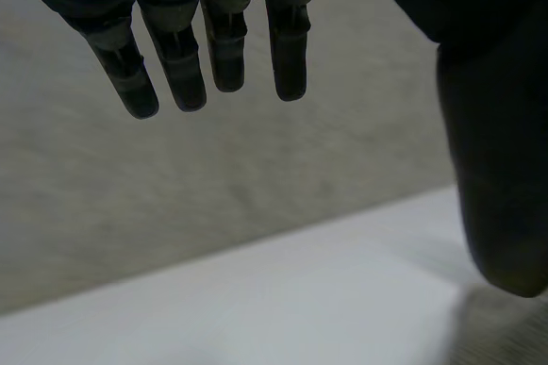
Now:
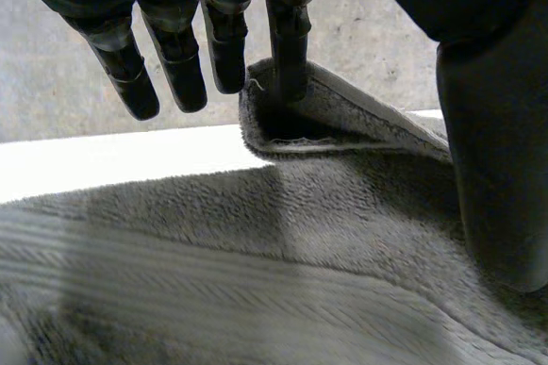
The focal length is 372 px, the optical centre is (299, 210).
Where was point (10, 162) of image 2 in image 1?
out of view
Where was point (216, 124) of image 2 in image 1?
[146, 260]
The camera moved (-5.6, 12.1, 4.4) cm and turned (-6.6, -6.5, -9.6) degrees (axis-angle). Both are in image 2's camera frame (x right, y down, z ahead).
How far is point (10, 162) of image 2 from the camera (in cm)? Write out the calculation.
Match in image 1: out of view, so can't triangulate
Depth ≈ 47.6 cm
